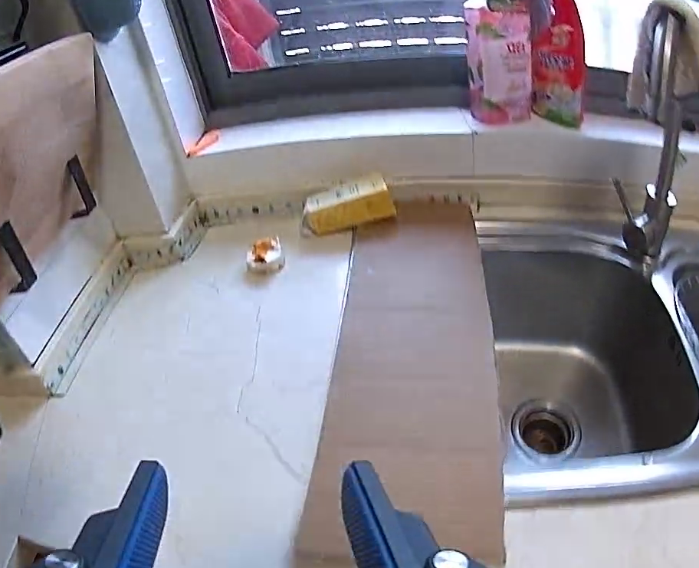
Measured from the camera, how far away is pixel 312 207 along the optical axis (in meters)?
0.647

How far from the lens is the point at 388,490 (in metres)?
0.353

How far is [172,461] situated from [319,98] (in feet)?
1.960

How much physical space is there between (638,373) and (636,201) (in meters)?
0.272

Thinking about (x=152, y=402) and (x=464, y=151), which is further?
(x=464, y=151)

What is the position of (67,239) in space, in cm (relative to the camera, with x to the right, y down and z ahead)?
(-36.4, -6.9, 53.6)

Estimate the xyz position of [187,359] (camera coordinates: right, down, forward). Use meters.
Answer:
(-0.180, 0.083, 0.499)

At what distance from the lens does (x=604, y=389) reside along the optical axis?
646 mm

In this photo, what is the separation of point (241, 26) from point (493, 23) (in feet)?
1.358

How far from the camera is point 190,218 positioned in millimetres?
697

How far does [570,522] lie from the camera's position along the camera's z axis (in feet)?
1.052

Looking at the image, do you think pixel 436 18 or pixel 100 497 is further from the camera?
pixel 436 18

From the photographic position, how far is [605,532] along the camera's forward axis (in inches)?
12.13

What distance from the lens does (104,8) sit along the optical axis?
0.436 metres

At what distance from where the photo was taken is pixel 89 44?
1.440ft

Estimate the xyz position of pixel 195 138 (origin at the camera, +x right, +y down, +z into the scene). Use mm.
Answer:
(-242, -246, 721)

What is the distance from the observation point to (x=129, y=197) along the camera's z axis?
24.10 inches

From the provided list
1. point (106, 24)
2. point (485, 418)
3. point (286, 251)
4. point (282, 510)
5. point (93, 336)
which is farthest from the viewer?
point (286, 251)

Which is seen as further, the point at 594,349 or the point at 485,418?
the point at 594,349

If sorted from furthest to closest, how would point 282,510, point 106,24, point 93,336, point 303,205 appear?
point 303,205, point 93,336, point 106,24, point 282,510

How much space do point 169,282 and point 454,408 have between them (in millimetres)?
418

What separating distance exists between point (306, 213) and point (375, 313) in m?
0.198

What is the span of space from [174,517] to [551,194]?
26.06 inches
